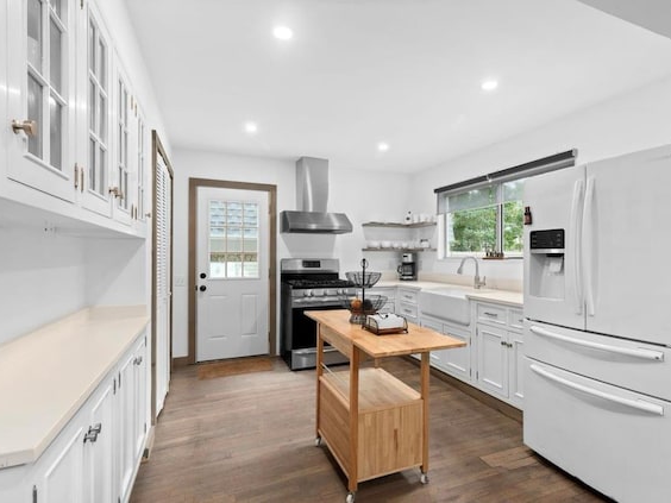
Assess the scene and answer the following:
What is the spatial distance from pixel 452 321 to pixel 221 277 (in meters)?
2.72

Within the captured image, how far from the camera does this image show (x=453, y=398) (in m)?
3.20

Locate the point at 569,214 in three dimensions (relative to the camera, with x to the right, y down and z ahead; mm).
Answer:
(1399, -221, 2065)

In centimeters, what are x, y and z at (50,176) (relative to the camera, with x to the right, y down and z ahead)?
(-79, -21, 100)

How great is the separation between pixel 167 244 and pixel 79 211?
7.62 feet

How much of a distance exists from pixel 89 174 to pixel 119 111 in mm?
599

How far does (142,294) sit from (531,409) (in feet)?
8.63

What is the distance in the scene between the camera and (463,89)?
8.58 feet

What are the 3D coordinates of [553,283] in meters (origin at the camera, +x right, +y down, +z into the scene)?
(1.39, 0.20, 2.20)

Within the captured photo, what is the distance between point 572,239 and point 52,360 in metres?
2.56

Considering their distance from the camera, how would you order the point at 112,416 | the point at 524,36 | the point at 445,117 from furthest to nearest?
the point at 445,117
the point at 524,36
the point at 112,416

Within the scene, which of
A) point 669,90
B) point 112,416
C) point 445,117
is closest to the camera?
point 112,416

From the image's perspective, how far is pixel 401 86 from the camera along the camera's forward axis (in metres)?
2.60

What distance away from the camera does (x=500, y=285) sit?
3.69 m

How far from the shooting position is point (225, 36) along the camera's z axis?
2048 mm

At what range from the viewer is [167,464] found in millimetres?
2245

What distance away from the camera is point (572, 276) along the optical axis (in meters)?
2.00

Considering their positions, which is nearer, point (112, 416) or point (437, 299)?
point (112, 416)

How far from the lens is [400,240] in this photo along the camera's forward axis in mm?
5241

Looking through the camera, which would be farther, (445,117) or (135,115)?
(445,117)

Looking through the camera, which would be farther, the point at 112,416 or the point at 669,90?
the point at 669,90

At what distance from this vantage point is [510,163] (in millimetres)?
3612

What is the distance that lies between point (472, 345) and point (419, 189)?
2649 mm
